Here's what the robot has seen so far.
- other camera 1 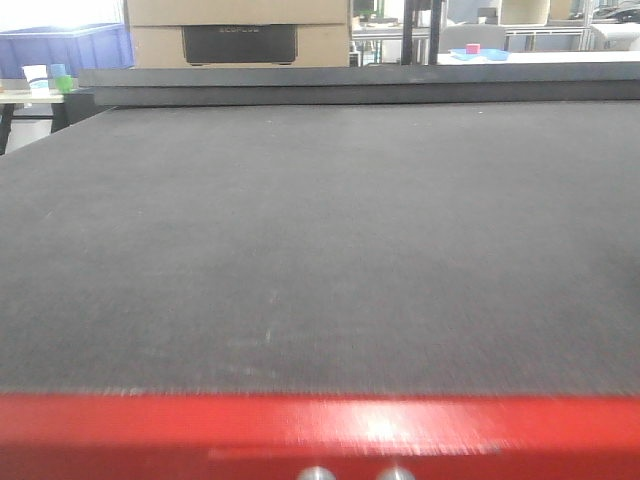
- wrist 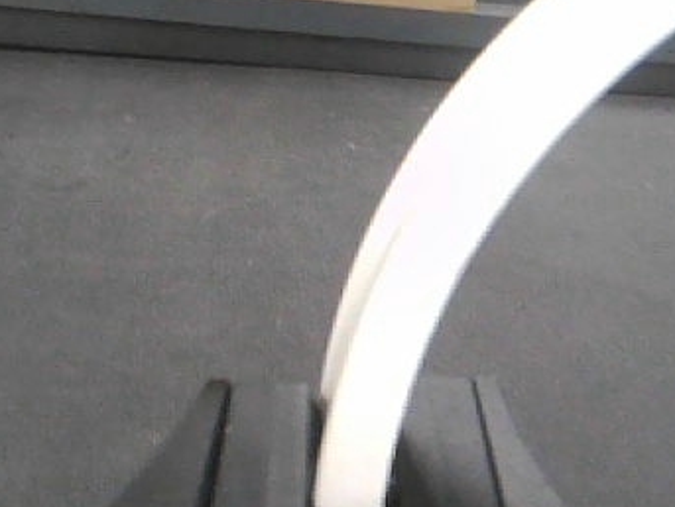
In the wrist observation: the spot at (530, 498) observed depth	9.1 cm
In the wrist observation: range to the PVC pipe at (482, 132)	9.0 cm
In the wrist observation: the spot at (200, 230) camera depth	69.7 cm
